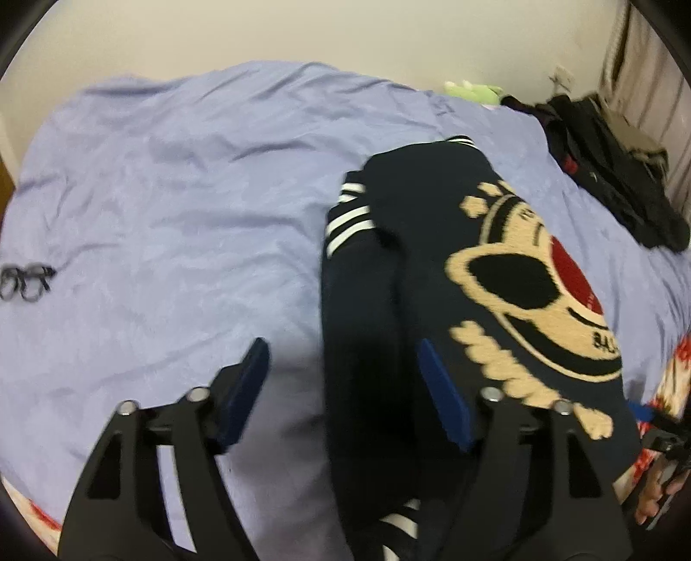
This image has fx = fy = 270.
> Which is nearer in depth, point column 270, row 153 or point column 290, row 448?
Point column 290, row 448
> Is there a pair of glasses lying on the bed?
Yes, a pair of dark-framed glasses is lying on the bed.
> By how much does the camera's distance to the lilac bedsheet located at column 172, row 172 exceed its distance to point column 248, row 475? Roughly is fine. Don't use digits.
One hundred thirty millimetres
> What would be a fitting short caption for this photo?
Gripper over clothing on a bed
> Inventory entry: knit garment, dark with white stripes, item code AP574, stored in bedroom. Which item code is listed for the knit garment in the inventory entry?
The item code listed for the knit garment is AP574.
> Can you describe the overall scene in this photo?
A bed with a pale purple-blue sheet has a dark garment with a large cartoon-like design laid out on it. Black gripper fingers with blue pads reach in from the bottom, and a pair of glasses and a pile of dark fabric lie near opposite sides of the bed.
